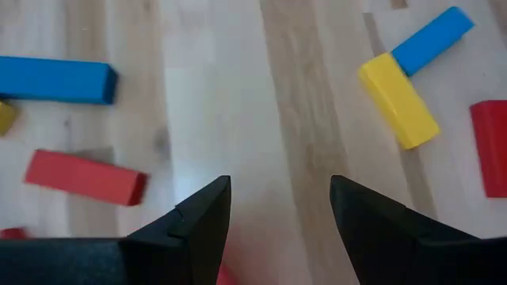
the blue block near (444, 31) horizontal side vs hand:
right
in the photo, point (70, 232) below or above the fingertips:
below
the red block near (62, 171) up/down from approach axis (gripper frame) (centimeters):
down: 2
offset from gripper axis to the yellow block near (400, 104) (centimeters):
right: 10 and up: 2
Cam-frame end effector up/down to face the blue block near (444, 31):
up
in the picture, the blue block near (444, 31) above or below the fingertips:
above
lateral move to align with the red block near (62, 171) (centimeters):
left: 14
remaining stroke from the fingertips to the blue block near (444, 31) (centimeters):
13
